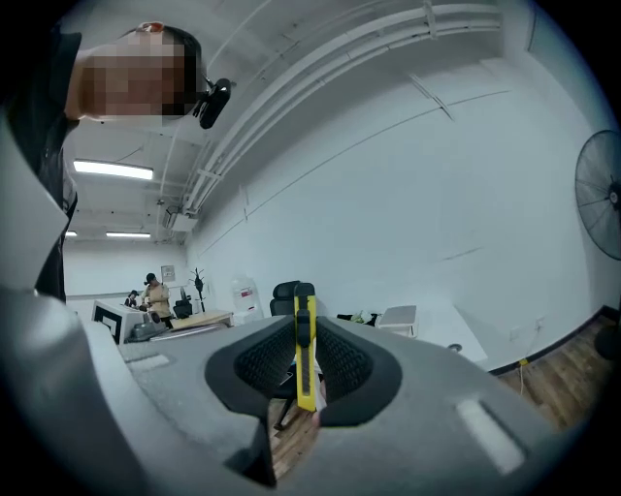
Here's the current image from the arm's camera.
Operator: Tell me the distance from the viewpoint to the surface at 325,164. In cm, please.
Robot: 127.2 cm
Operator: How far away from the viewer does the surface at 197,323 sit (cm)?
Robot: 180.3 cm
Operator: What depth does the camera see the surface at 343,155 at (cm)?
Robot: 117.3 cm
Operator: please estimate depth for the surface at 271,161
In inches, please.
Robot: 66.6 in
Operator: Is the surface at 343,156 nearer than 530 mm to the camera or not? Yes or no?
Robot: No
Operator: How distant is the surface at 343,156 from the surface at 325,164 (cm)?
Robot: 18.9 cm
